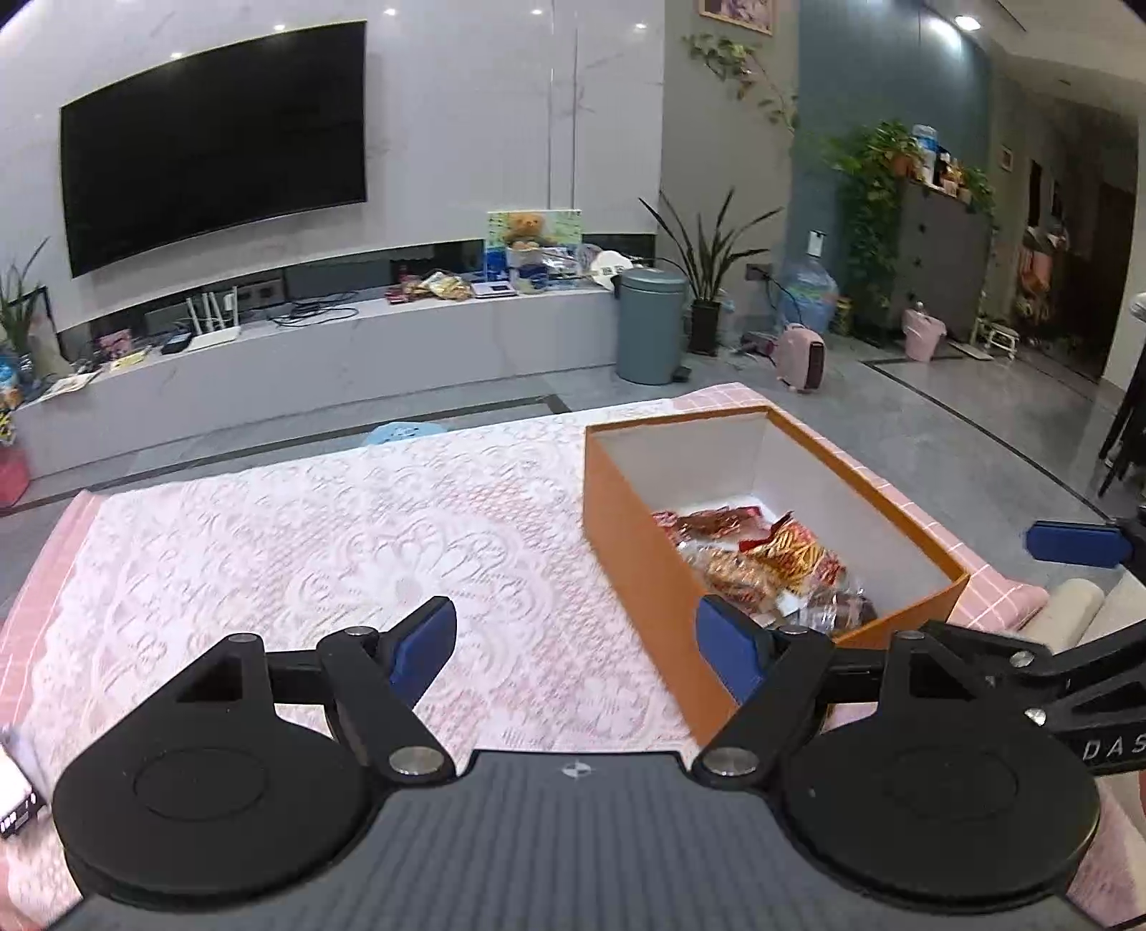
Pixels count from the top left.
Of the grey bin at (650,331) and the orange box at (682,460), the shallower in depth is the orange box.
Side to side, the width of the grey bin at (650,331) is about 9.0 inches.
